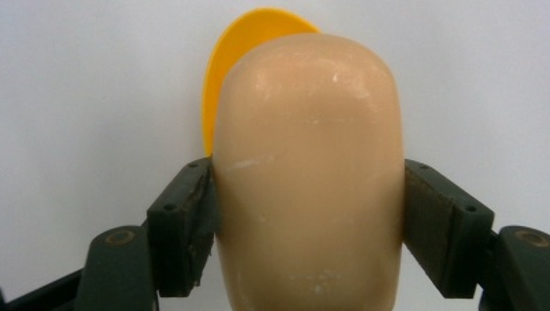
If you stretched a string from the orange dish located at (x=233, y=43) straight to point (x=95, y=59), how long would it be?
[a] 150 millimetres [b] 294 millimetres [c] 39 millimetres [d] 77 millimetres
d
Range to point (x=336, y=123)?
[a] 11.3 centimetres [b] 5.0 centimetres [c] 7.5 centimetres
c
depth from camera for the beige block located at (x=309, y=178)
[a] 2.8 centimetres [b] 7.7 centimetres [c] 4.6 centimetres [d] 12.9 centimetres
b
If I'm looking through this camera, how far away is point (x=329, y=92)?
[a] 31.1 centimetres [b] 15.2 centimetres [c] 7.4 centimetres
c
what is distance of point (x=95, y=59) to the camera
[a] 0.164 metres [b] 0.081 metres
a
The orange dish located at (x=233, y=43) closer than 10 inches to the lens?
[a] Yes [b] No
a
